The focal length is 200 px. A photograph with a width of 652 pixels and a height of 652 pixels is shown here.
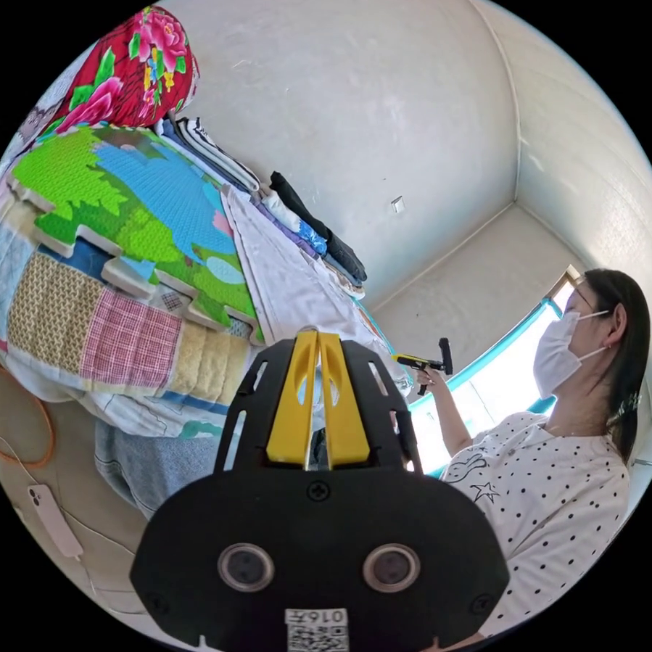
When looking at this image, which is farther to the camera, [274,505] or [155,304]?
[155,304]

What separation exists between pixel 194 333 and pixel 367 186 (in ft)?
4.467

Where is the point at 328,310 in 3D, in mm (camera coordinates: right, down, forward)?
(6, -42, 533)

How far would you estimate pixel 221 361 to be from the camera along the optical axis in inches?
8.50

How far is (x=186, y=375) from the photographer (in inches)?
6.89

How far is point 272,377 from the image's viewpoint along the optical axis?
86 mm

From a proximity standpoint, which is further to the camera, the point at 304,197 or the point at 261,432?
the point at 304,197

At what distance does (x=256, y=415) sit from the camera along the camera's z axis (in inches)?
2.76

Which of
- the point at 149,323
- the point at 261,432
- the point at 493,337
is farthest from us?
the point at 493,337

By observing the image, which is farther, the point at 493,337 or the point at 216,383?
the point at 493,337

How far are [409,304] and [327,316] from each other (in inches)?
72.79

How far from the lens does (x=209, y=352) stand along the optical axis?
7.98 inches

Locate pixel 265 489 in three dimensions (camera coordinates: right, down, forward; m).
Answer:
(-0.016, 0.044, 0.043)

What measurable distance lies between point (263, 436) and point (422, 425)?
217.6cm

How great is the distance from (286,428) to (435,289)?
2.275 metres

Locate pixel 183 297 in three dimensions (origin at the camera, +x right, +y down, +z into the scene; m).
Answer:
(-0.154, -0.031, 0.187)

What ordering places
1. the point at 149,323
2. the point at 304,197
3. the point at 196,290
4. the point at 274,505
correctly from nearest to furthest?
the point at 274,505 → the point at 149,323 → the point at 196,290 → the point at 304,197

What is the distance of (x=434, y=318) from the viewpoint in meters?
1.895

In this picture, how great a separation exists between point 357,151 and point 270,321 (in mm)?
1212

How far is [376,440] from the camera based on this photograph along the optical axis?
6.3 centimetres

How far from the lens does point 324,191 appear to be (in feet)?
3.501

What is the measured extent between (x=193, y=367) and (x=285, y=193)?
77.9 centimetres

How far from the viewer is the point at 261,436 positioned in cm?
6.3
